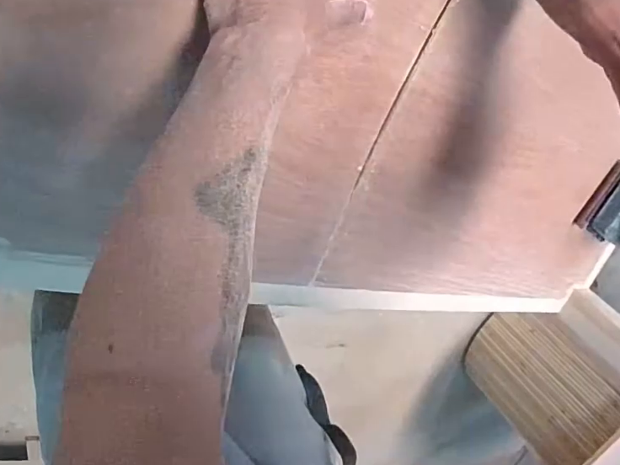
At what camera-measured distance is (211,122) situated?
0.716 feet

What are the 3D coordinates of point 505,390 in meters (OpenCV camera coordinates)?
(0.651, 0.545, 1.618)

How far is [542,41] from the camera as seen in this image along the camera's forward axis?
0.45 m

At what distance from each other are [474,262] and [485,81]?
0.760 feet

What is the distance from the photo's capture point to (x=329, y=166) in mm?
432

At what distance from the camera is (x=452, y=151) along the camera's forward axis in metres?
0.48

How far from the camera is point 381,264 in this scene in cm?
52.5

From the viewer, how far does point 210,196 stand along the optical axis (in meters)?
0.20

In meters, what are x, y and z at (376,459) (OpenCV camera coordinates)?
(0.235, 0.917, 1.940)

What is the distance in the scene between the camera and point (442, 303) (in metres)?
0.63

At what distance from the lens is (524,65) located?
459mm

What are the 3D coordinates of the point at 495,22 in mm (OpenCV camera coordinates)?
(157, -192, 417)

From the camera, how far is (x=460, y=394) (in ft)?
6.61

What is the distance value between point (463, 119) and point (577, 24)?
0.18 meters
